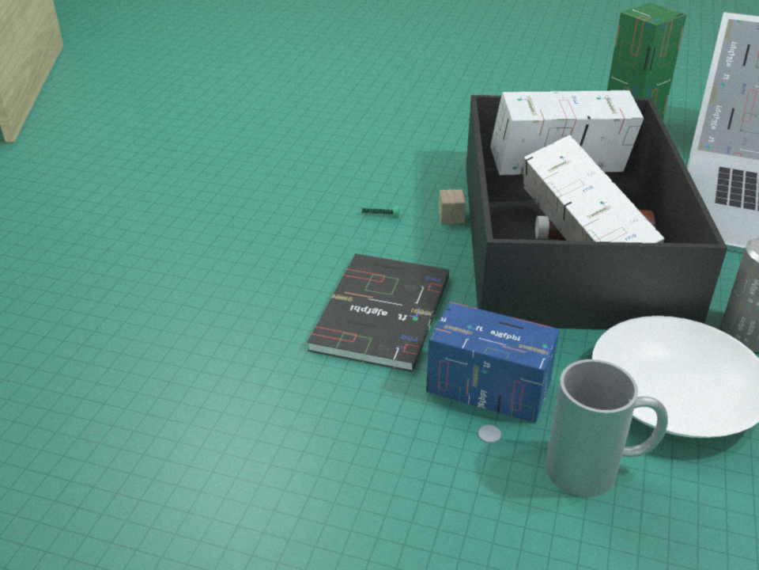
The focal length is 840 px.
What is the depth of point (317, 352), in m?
0.953
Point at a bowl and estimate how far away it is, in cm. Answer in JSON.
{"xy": [686, 374], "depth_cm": 92.1}
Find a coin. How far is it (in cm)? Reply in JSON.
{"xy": [489, 434], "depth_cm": 85.3}
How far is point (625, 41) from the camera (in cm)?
128.7
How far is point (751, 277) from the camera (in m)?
0.907
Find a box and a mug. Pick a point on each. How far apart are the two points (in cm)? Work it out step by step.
Box: pixel (647, 52), depth ≈ 126.3 cm
Mug: pixel (596, 432), depth ≈ 74.0 cm
Difference in the image plane ≈ 52.4 cm
Depth difference = 126.3 - 74.0 = 52.3 cm
Distance = √(difference in the image plane² + depth difference²) = √(52.4² + 52.3²) = 74.0 cm
